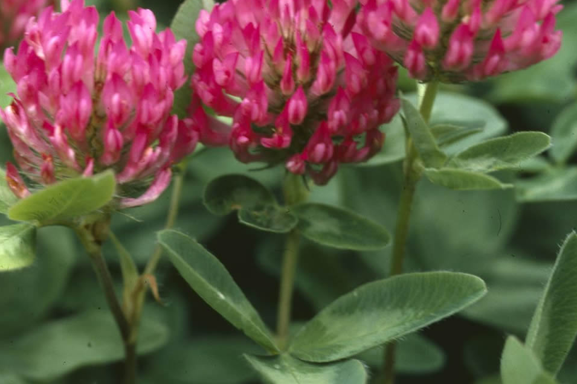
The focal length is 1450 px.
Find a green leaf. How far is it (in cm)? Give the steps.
Pixel: (383, 314)
Edge pixels: (289, 348), (481, 279)
Span in pixels = sqrt((481 - 289)^2 + (348 - 279)^2) = 204 px
Physical span ≈ 2.8 cm
Depth = focal length * physical span / span in pixels = 1450 * 2.8 / 204 = 19.9 cm
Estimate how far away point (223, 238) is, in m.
0.28
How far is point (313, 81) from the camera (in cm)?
20.7
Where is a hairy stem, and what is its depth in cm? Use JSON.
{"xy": [401, 233], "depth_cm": 21.9}
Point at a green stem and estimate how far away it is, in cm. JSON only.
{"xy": [115, 311], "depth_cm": 21.5}
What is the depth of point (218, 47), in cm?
20.5
